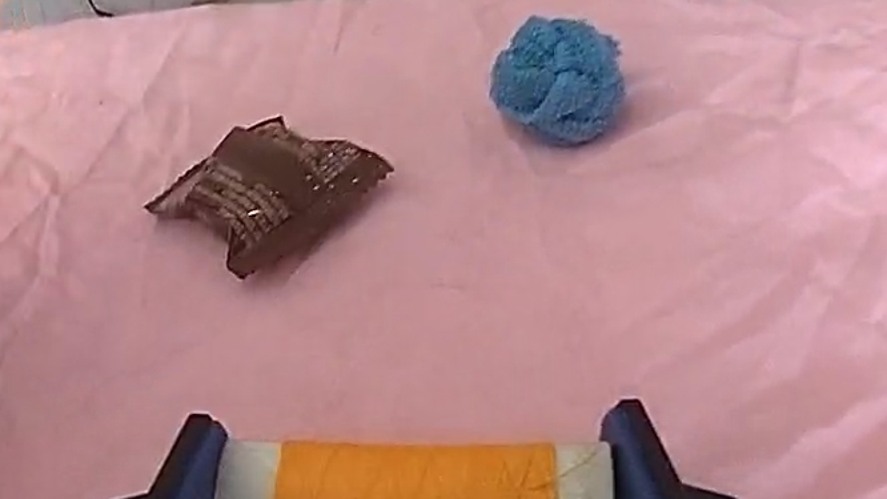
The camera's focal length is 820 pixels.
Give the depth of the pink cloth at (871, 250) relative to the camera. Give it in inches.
Looks like 6.2 inches.
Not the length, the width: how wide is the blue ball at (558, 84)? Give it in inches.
About 1.4 inches, judging by the image.
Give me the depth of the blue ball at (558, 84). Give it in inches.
About 7.9 inches from the camera.
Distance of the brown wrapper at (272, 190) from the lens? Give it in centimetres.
Roughly 20.4 centimetres.
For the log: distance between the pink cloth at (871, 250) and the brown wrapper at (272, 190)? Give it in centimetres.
About 14.4 centimetres, straight-line.
